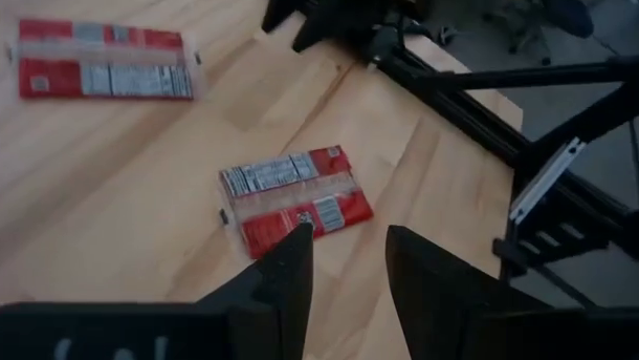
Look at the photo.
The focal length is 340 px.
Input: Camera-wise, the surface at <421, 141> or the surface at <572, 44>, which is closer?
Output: The surface at <421, 141>
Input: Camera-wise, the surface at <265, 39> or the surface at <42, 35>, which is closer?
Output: The surface at <42, 35>
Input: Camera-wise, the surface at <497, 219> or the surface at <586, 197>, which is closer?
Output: The surface at <497, 219>
